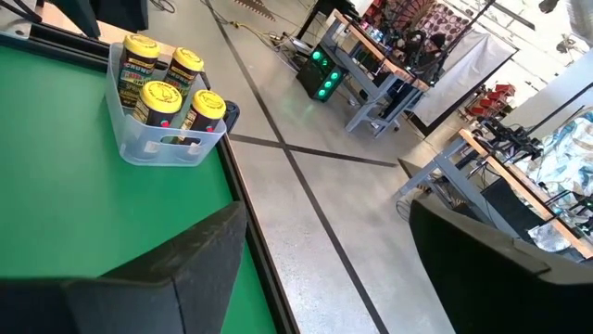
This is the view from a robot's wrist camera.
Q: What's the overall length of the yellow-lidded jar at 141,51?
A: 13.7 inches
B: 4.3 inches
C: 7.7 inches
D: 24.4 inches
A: B: 4.3 inches
